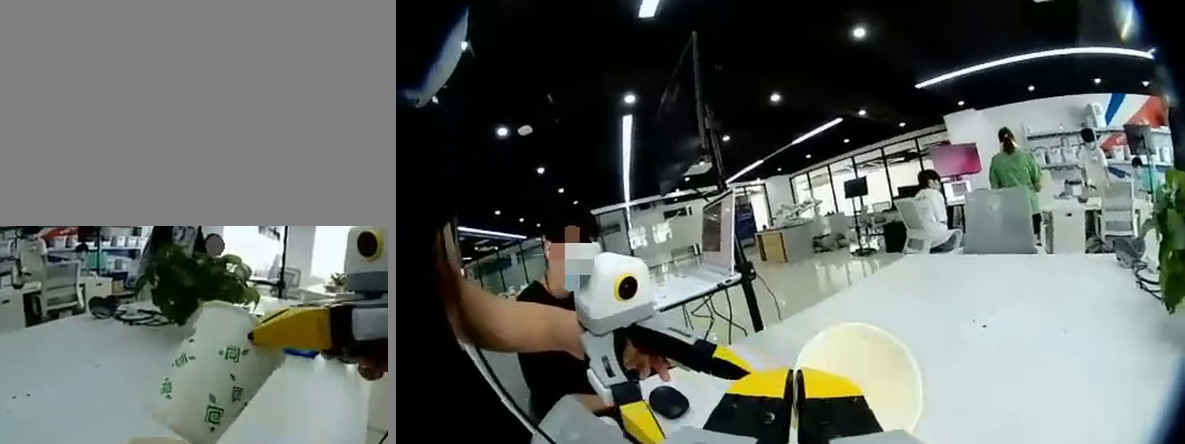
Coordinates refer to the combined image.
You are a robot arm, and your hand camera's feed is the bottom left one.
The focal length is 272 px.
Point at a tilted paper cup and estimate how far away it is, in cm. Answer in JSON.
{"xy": [211, 389], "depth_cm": 15.9}
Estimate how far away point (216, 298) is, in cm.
81.5
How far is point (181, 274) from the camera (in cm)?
73.0
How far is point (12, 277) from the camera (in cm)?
356.5
